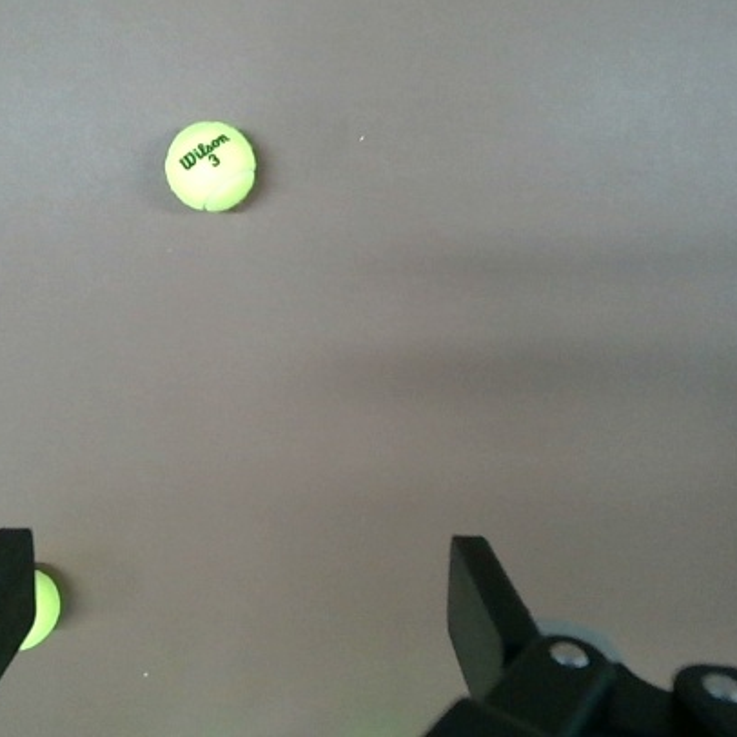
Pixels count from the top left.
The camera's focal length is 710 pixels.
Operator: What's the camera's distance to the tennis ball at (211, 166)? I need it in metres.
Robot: 0.516 metres
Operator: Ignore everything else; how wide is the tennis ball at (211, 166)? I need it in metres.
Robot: 0.066 metres
